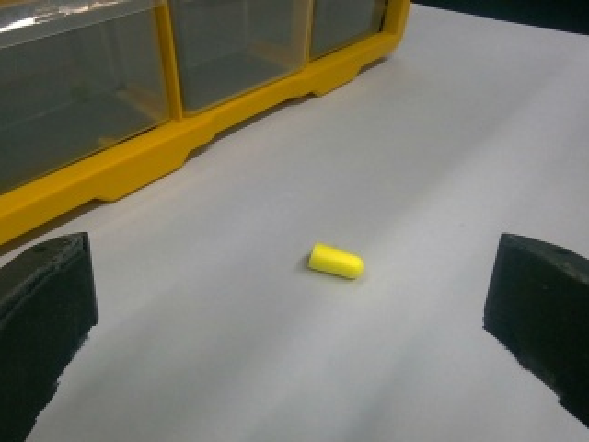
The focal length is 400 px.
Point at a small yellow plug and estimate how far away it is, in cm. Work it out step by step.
Location: (335, 260)
Endpoints: (310, 254), (363, 269)
Span in the image = sqrt((363 - 310)^2 + (269 - 254)^2) = 55 px
Actual span ≈ 2.5 cm
Distance from the camera = focal length * actual span / span in the image = 400 * 2.5 / 55 = 18.2 cm
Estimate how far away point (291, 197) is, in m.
0.234
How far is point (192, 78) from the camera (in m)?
0.236
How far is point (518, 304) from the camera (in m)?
0.072
